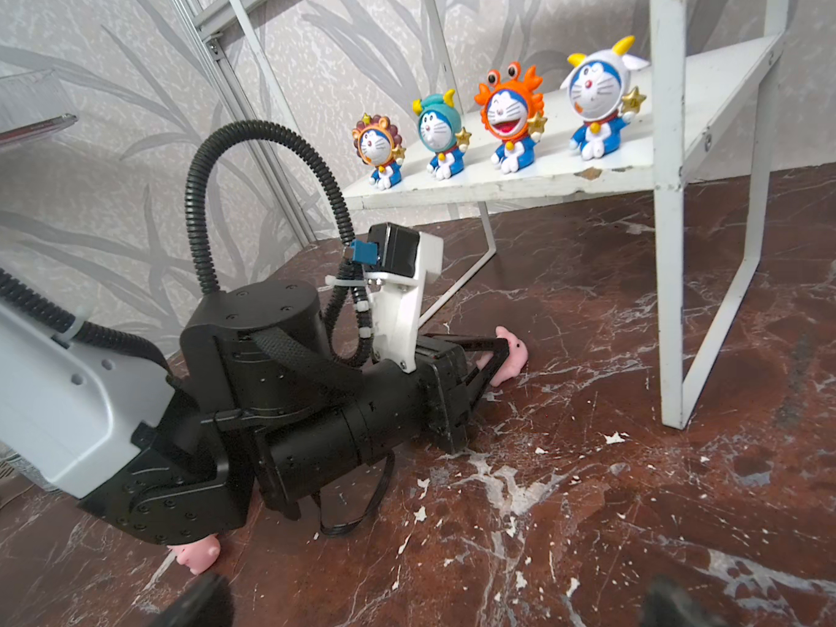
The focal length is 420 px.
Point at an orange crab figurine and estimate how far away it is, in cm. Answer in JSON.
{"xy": [508, 99], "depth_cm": 23.0}
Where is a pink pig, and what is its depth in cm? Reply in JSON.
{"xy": [516, 360], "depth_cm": 36.3}
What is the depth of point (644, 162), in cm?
19.3
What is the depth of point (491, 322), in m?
0.441
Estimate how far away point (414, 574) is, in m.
0.262
